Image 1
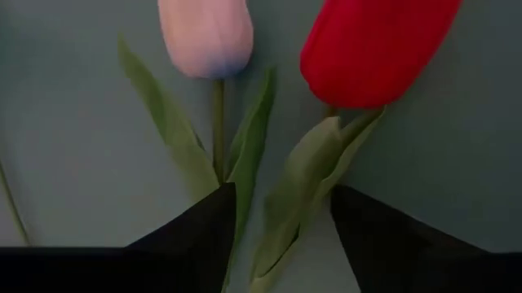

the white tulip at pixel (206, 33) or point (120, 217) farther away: point (120, 217)
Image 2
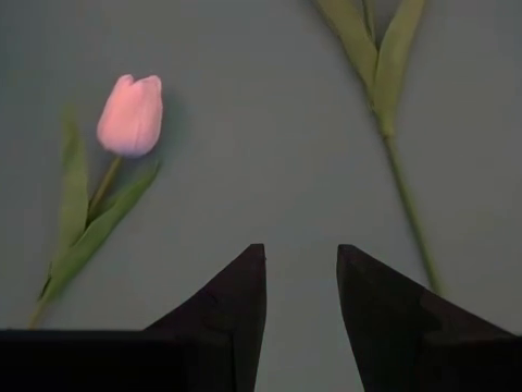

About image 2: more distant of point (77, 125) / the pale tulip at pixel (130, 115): point (77, 125)
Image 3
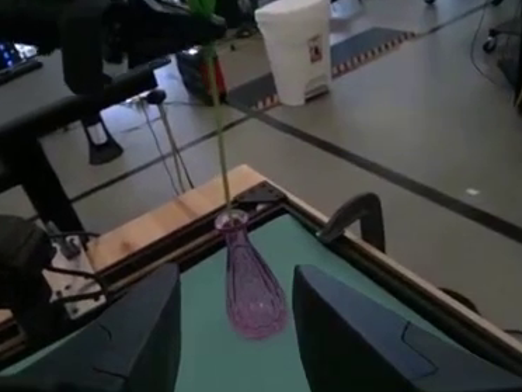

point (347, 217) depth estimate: 60.5 cm
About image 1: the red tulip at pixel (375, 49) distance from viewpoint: 6.7 cm
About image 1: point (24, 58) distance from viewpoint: 18.0 cm
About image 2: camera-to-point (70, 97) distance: 23.6 cm
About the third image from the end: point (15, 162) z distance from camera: 21.2 cm
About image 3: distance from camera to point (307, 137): 268.1 cm
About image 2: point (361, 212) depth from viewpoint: 20.3 cm
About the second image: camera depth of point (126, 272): 22.3 cm
